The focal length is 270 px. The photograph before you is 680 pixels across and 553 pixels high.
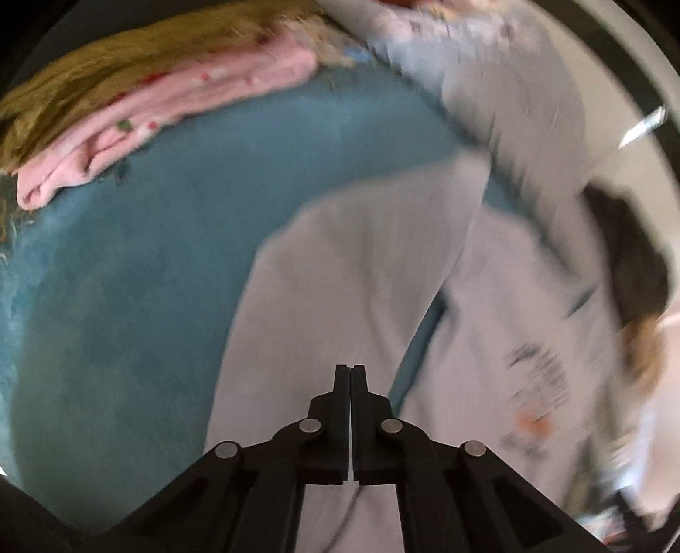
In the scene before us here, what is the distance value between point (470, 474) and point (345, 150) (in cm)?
24.3

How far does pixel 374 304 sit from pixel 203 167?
0.162m

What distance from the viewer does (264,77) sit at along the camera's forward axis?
197mm

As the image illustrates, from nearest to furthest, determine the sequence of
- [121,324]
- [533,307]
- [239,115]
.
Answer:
[121,324] → [239,115] → [533,307]

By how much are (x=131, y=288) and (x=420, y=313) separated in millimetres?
198

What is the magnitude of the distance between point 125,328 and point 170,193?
0.096m

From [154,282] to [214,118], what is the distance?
0.155 metres

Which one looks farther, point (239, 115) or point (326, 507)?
point (239, 115)

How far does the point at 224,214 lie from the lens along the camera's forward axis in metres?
0.165

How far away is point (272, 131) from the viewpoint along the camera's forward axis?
0.671ft

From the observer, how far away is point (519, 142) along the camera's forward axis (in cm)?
30.0

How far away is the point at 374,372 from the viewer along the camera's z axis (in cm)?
16.2

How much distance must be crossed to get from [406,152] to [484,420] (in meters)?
0.265

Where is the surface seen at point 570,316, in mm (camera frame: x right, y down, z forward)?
(319, 48, 265)

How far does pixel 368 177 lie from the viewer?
0.221 meters

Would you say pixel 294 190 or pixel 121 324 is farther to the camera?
pixel 294 190

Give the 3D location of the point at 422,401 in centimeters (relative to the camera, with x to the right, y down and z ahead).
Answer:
(5.5, 8.3, 15.8)

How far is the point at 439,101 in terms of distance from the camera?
33.3cm

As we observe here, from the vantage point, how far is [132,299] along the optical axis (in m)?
0.125

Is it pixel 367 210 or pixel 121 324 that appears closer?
pixel 121 324

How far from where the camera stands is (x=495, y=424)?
0.170 m

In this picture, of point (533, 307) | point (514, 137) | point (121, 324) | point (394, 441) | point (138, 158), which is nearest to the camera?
point (394, 441)

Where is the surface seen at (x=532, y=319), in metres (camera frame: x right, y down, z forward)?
(0.209, 0.042, 0.232)
